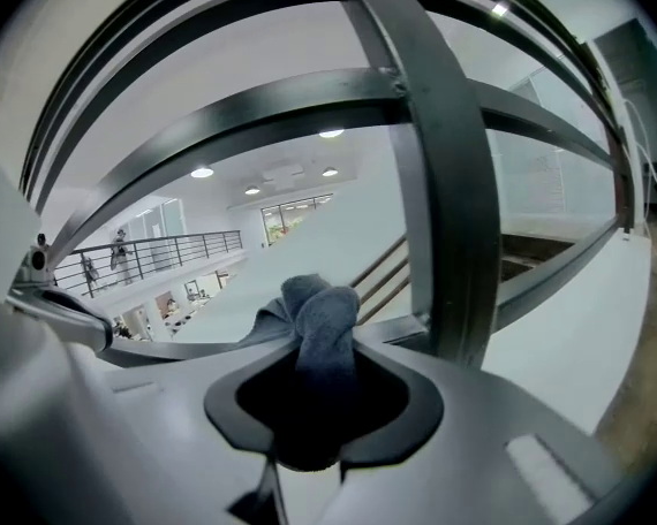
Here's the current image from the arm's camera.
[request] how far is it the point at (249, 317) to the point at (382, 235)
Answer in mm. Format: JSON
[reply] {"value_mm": 1537}
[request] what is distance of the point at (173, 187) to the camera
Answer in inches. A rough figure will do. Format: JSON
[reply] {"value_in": 139}
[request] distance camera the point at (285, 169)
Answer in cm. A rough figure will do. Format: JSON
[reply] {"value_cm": 518}
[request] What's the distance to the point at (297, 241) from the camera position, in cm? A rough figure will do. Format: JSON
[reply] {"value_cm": 153}
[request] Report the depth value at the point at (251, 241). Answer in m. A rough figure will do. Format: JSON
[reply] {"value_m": 7.23}
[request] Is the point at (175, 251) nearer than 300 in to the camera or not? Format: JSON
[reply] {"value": true}
